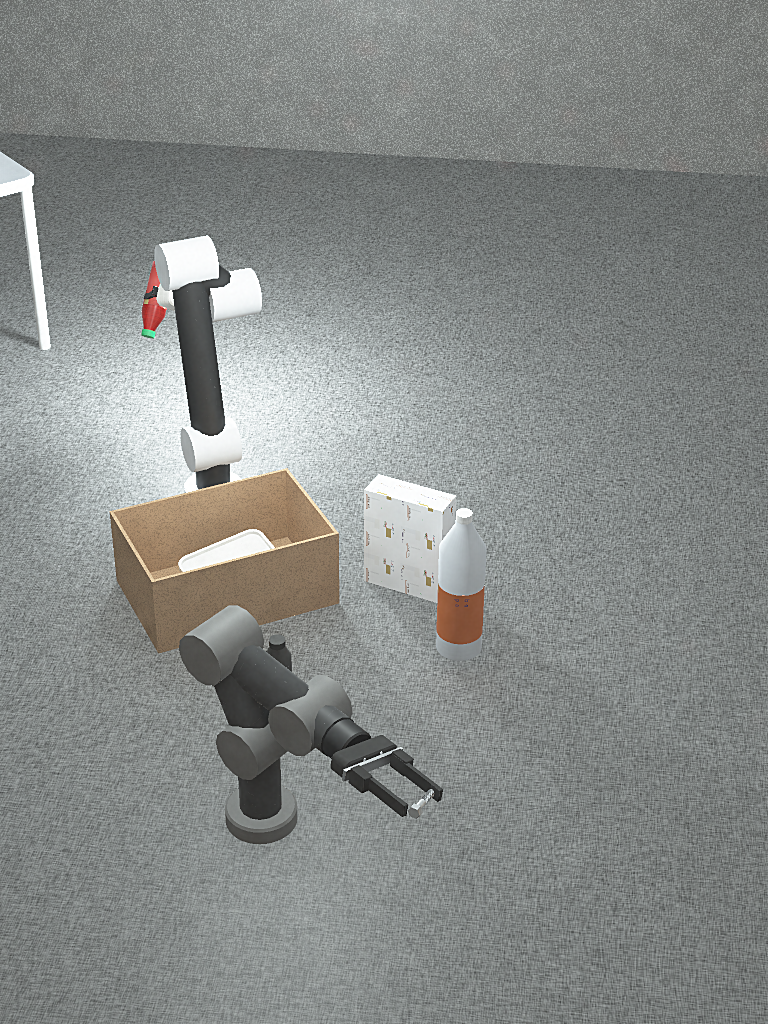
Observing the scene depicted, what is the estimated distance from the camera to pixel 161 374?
4.069m

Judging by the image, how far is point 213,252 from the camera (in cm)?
336.3

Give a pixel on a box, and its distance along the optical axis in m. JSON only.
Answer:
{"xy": [405, 535], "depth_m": 3.250}

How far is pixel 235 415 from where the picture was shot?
12.821 ft

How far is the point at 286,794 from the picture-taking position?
2.798 metres

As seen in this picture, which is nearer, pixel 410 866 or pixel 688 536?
pixel 410 866

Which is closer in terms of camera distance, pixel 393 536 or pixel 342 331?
pixel 393 536

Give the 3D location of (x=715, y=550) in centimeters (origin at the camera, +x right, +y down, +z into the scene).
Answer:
(69.5, 8.1, 346.2)

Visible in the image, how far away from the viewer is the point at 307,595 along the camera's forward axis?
3.254 metres

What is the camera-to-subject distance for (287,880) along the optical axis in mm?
2683

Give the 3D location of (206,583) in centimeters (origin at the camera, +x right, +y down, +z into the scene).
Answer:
(-33.6, 13.5, 312.8)

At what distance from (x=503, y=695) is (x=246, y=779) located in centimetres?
60.1

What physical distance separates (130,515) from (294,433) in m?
0.659

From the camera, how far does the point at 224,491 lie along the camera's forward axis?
3.354 m

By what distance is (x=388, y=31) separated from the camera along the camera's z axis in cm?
504.0

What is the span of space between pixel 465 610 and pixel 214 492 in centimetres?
60.2

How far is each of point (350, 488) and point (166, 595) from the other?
675mm
